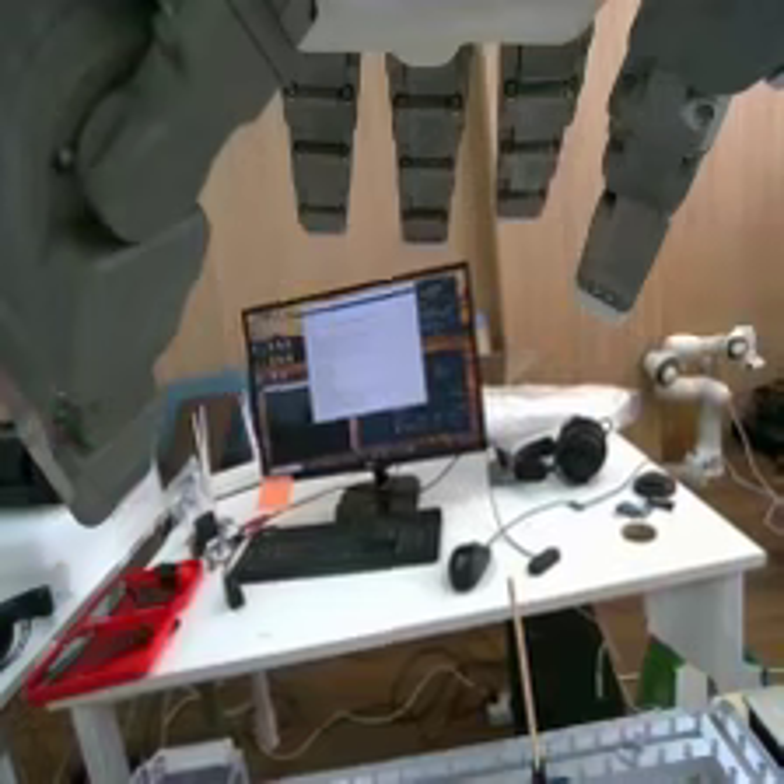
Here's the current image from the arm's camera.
The monitor has a depth from the camera of 110 centimetres.
Physically, the monitor is about 52 centimetres in length.
